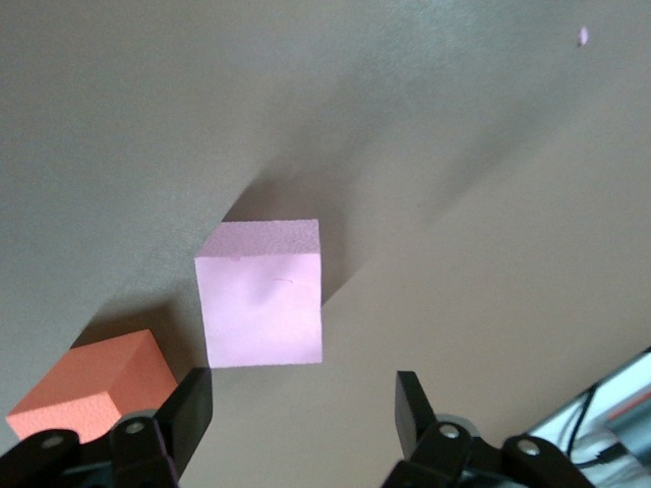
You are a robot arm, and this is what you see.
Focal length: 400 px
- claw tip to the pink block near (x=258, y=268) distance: 2.5 inches
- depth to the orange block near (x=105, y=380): 8.5 inches
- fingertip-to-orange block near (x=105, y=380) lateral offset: left: 4.4 inches
